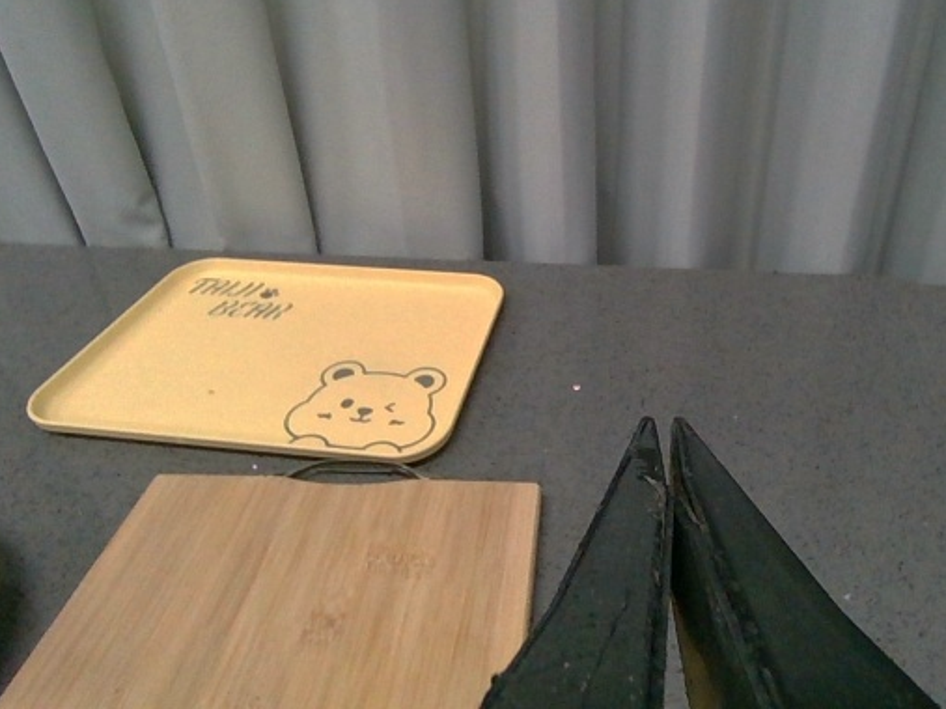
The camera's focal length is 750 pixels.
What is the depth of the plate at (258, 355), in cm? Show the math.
Actual size ≈ 30.5 cm
Edges: (90, 344), (474, 370)
Size in pixels = sqrt((474 - 90)^2 + (370 - 344)^2) = 385 px
Distance from the camera = focal length * actual size / size in pixels = 750 * 30.5 / 385 = 59.4 cm
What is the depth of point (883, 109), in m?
0.625
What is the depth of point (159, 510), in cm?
43.1
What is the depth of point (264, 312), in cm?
63.0
